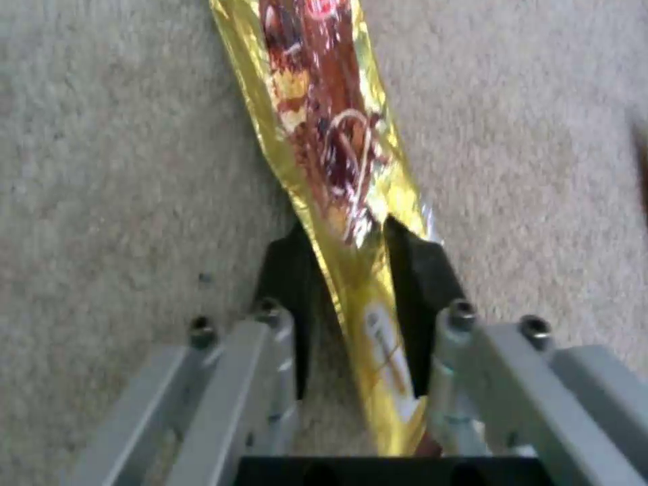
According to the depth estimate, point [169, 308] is 10 cm from the camera.
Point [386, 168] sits 13 cm from the camera.
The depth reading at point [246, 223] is 12 cm.
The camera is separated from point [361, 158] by 13 cm.
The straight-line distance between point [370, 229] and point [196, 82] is 8 cm.
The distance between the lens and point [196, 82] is 12 cm.
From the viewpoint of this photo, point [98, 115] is 10 cm away.
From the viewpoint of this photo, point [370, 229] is 13 cm away.
